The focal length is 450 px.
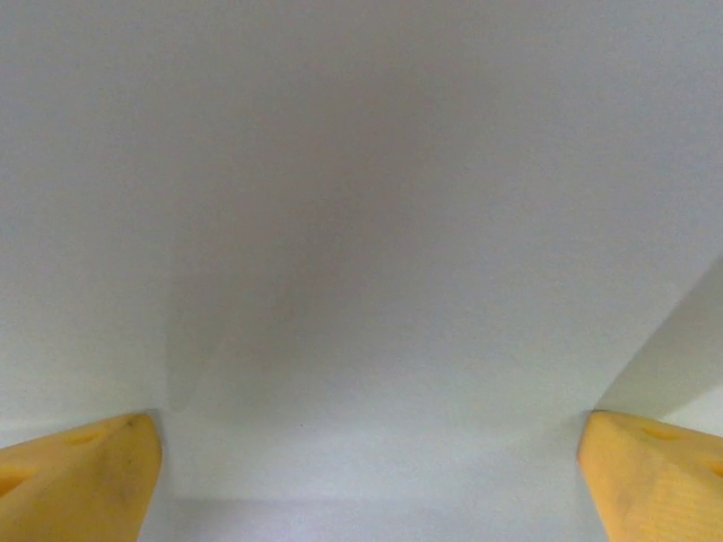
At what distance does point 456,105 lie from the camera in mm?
73

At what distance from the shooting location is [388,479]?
100mm

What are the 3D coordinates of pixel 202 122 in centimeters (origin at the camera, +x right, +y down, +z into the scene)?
(-2.7, -2.5, 7.6)

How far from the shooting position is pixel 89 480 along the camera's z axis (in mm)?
73

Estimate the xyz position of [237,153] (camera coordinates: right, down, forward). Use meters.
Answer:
(-0.022, -0.020, 0.077)

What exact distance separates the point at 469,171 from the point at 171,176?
53mm

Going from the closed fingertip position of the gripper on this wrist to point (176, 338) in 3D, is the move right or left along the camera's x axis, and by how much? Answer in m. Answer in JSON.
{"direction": "left", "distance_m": 0.040}

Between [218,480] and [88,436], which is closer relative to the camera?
[88,436]

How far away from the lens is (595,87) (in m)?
0.07

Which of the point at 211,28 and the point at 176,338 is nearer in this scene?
the point at 211,28

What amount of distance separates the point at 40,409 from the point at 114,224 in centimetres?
5.0

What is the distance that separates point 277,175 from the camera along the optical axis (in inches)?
3.08

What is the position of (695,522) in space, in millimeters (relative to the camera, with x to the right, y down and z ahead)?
(48, 36, 63)

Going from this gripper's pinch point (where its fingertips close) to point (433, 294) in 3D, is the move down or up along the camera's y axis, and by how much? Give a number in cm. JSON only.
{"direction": "up", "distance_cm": 3.0}

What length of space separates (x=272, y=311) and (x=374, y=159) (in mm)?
35

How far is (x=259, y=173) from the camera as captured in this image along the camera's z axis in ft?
0.26

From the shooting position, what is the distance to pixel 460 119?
7.3 cm

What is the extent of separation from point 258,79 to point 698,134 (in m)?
0.07

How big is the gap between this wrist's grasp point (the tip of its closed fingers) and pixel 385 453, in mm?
8

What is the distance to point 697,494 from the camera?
0.06 m

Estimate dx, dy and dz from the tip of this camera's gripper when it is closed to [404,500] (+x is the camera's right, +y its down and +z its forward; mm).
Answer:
(8, 19, 9)

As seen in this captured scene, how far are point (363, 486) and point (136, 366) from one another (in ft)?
0.19

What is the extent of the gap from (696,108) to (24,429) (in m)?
0.15

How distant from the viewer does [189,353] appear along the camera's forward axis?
92 millimetres

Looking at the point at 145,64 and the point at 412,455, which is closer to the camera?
the point at 145,64
